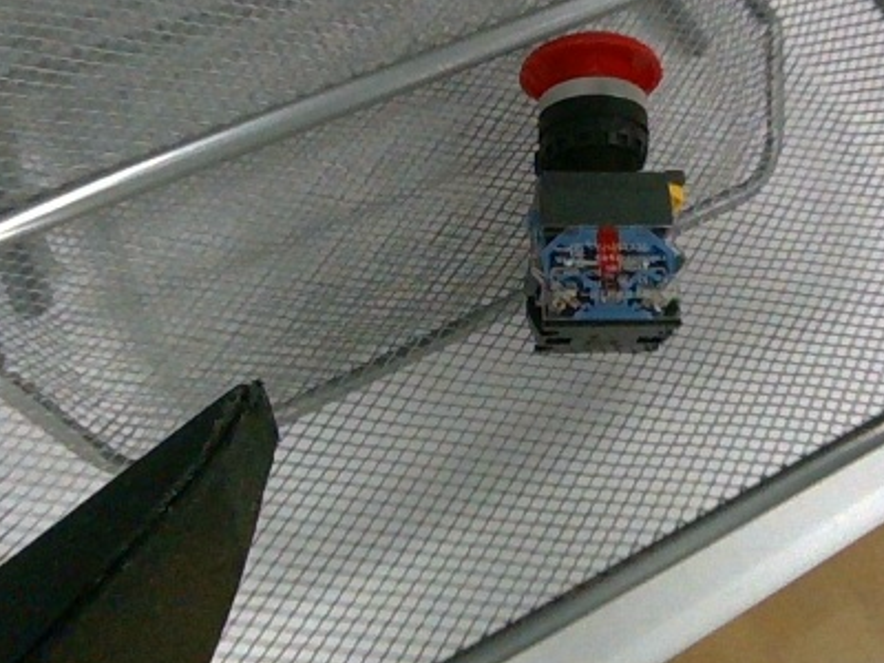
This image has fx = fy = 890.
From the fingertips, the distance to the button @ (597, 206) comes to 0.118 m.
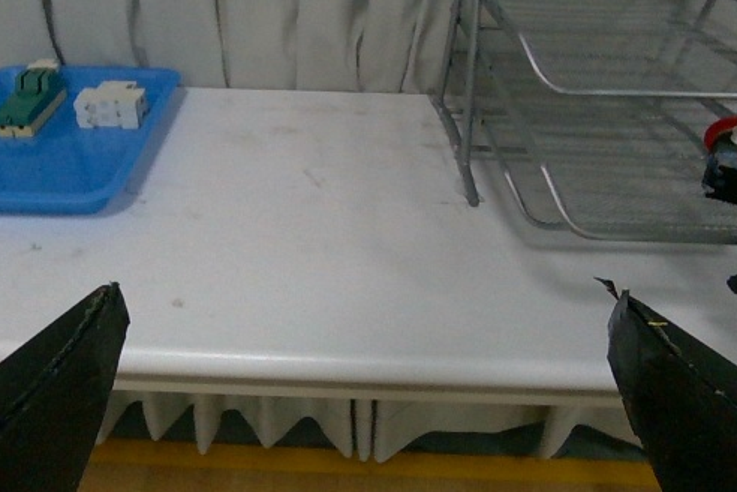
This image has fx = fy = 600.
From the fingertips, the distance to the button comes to 0.422 m.
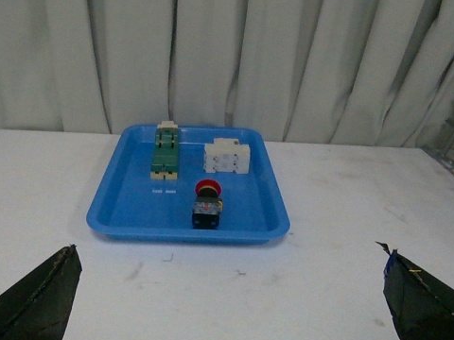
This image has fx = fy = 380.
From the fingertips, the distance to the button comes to 0.405 m.
